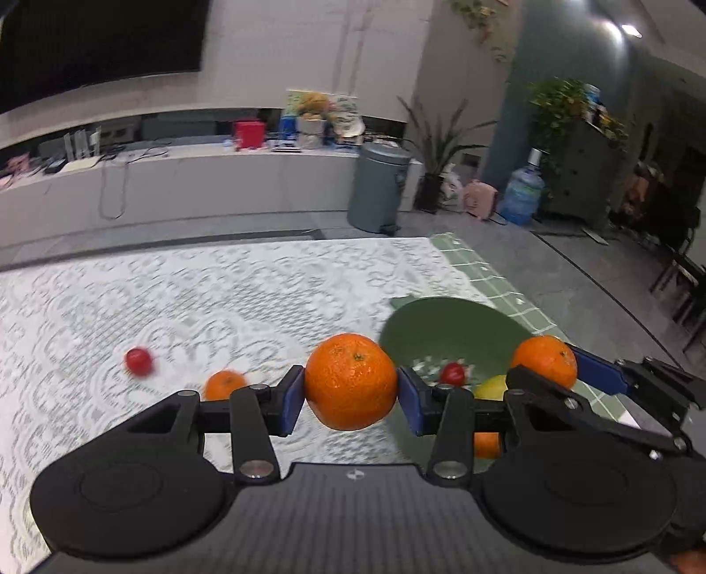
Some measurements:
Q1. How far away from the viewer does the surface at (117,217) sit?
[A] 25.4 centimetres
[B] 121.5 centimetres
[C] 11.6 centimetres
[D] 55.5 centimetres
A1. [B]

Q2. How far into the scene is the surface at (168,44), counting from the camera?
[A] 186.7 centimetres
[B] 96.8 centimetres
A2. [B]

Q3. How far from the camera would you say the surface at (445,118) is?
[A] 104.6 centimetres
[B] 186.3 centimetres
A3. [B]

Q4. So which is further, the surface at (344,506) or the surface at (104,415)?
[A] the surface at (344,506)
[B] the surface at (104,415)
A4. [B]

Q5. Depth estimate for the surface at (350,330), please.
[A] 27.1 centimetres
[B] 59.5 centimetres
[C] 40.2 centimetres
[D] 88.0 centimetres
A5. [C]

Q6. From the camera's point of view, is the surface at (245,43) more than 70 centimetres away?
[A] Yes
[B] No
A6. [A]

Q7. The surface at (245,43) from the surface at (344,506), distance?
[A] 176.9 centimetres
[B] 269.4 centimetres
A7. [A]

